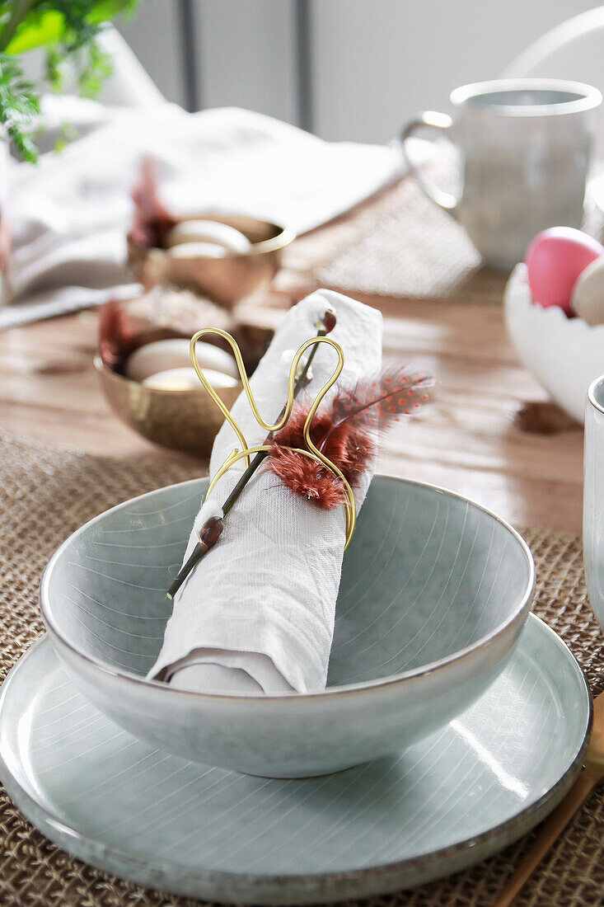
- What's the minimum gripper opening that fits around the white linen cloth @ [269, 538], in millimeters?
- 50 millimetres
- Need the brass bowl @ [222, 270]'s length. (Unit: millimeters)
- 93 millimetres
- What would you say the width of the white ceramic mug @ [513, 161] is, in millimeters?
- 116 millimetres
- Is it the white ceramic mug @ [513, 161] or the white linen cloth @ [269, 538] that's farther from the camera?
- the white ceramic mug
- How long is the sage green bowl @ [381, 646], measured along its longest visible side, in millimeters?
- 167 millimetres
